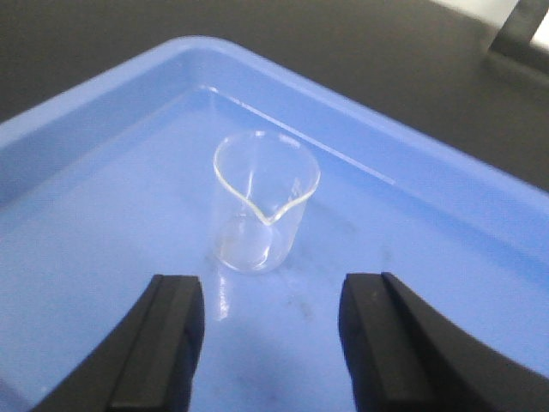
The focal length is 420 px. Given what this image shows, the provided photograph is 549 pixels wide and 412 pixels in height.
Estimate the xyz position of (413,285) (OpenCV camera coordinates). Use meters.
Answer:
(0.078, 0.053, 0.239)

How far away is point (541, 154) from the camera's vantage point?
0.36m

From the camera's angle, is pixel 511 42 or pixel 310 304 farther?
pixel 511 42

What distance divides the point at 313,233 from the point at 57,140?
151 mm

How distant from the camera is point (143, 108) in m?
0.28

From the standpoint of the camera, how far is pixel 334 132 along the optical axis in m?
0.28

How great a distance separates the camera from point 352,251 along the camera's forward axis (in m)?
0.25

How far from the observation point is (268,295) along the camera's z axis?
21.9cm

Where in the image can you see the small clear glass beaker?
(263, 207)

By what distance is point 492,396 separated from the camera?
0.193 feet

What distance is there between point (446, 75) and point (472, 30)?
127 mm

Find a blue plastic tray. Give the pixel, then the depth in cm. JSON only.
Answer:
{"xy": [112, 112], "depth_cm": 25.9}

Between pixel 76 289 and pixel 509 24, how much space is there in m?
0.49

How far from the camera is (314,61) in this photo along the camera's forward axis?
0.39 meters

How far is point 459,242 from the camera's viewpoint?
0.27m

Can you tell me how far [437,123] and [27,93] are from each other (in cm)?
31.0

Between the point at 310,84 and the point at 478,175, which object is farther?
the point at 310,84

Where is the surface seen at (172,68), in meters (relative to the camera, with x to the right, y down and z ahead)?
(-0.069, -0.085, 0.292)

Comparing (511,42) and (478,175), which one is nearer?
(478,175)
